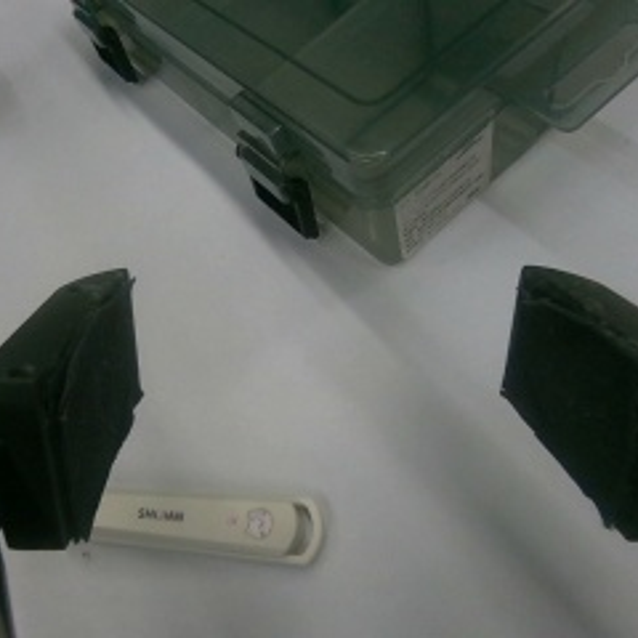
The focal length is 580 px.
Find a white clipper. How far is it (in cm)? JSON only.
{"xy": [267, 530], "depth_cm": 13.4}
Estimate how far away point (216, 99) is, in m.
0.185
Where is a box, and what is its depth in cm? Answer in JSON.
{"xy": [381, 99], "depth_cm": 13.7}
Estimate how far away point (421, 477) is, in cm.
13.8
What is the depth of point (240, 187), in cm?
19.7
